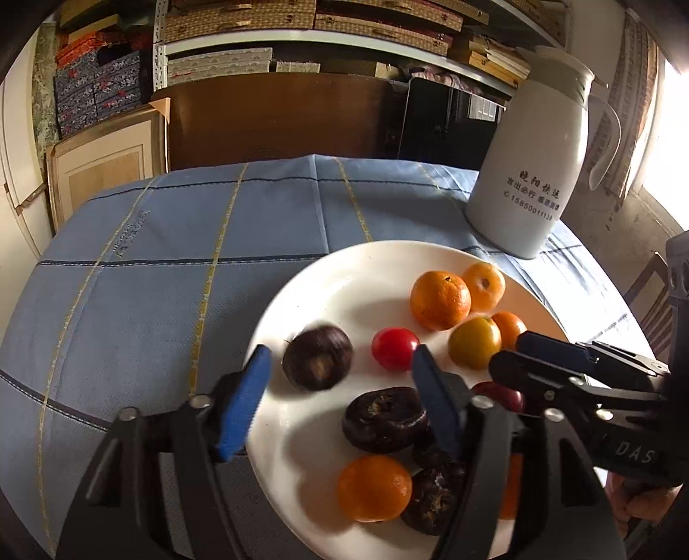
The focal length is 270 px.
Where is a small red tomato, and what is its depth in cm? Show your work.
Pixel: (395, 348)
Opposite edges: (385, 369), (401, 327)
Apparent size = √((401 - 385)² + (369 - 327)²) = 45 px
True size ≈ 2.8 cm
Distance = focal length · true size / apparent size = 270 · 2.8 / 45 = 16.8 cm
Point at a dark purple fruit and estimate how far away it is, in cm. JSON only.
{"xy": [318, 357], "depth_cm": 14.1}
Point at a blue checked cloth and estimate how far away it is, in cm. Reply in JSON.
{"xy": [172, 241], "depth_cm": 24.0}
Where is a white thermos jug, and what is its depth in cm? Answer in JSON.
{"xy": [534, 172], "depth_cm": 23.1}
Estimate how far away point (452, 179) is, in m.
0.436
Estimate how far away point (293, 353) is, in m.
0.144
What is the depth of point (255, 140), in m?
0.817
